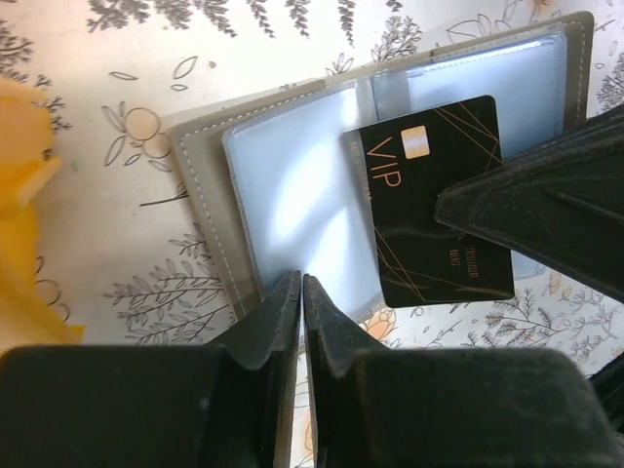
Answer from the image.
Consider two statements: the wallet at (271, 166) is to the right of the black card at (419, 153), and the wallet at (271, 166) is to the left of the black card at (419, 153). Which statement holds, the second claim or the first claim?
The second claim

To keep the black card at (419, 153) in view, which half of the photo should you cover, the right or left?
Left

